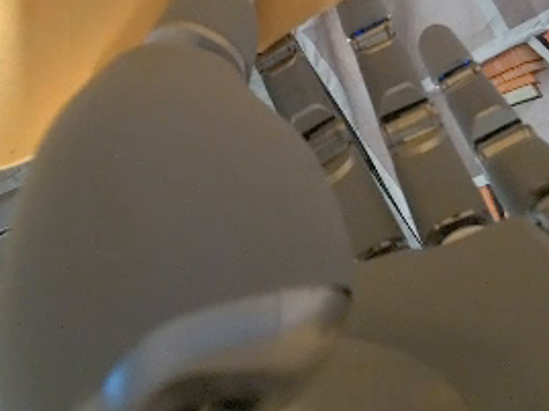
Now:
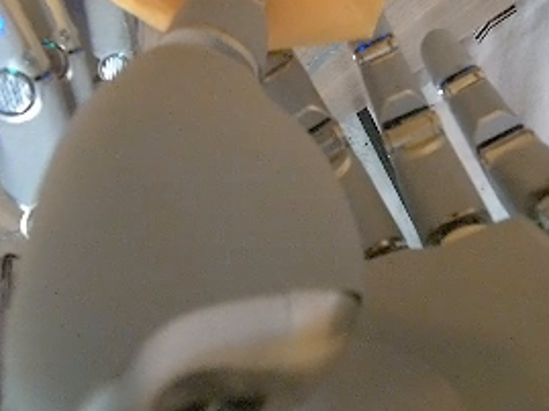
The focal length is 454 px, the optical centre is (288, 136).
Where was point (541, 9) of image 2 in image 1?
out of view
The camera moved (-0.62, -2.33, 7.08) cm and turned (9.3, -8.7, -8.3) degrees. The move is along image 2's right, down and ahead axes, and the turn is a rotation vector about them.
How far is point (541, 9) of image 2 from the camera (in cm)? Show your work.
Same point in image 1: out of view, so can't triangulate
Depth by eye: about 46.3 cm
